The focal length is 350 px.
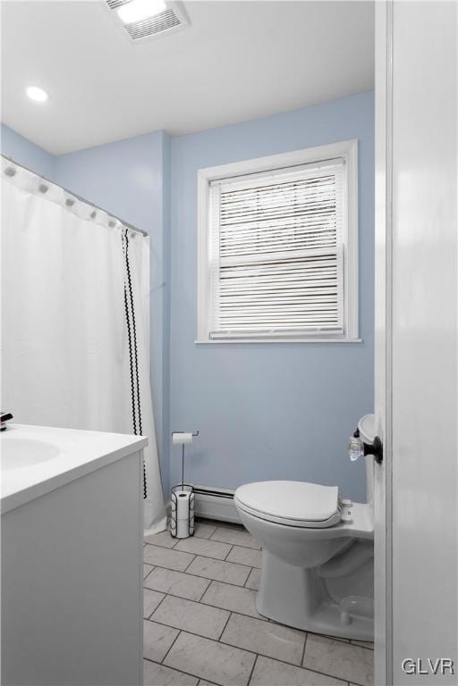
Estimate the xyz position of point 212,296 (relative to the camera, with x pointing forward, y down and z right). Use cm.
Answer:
(237, -31, -11)

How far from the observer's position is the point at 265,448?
2174 mm

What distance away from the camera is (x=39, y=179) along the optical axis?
154 cm

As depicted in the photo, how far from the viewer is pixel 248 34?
5.37ft

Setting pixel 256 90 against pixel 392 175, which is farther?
pixel 256 90

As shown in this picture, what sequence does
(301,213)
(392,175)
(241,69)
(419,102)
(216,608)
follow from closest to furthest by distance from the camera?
(419,102), (392,175), (216,608), (241,69), (301,213)

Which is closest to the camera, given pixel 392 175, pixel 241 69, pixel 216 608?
pixel 392 175

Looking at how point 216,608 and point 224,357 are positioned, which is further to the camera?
point 224,357

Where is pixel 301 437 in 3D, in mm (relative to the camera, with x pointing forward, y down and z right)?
(2098, 560, 433)

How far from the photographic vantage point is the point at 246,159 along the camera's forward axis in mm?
2250

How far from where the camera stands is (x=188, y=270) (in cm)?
239

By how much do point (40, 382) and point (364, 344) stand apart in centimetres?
167

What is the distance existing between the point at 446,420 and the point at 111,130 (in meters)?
2.70

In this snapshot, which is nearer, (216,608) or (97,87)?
(216,608)

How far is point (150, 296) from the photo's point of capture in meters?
2.36

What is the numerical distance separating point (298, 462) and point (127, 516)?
1.37 metres

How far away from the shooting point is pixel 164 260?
2.36 metres

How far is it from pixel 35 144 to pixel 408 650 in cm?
319

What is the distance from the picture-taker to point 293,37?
64.9 inches

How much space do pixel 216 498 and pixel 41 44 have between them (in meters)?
2.61

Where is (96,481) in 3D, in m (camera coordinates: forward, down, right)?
(0.84, 0.33, -0.31)

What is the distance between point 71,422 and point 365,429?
1.36m

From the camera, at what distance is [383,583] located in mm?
690
